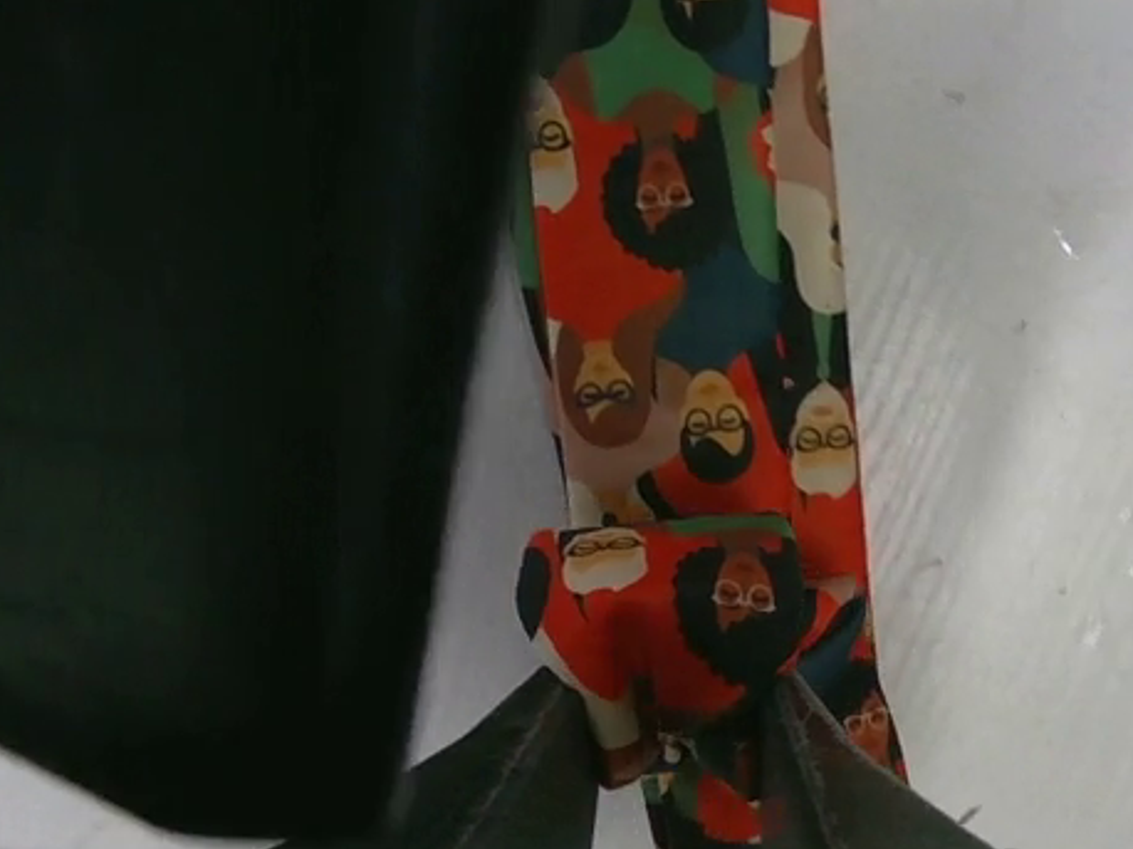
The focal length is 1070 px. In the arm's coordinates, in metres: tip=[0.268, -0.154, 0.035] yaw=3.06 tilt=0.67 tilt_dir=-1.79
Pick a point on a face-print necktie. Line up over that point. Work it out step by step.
Face-print necktie: at (698, 585)
Spot straight below the gripper: (674, 682)
Gap right in the picture ≈ 0.001 m
Gap up in the picture ≈ 0.019 m
Picture right, in the arm's axes = (cos(yaw), sin(yaw)) = (cos(3.06), sin(3.06)) = (-0.997, 0.082)
Picture up, in the arm's axes = (-sin(yaw), cos(yaw)) = (-0.082, -0.997)
Move = gap right * picture right + gap up * picture up = 0.001 * (-0.997, 0.082) + 0.019 * (-0.082, -0.997) = (-0.003, -0.019) m
Target = tip + move = (0.268, -0.154) + (-0.003, -0.019) = (0.265, -0.173) m
Distance to move = sqrt((-0.003)^2 + (-0.019)^2) = 0.019 m
Lined up before moving (within 0.02 m)? 0.019 < 0.02, so yes
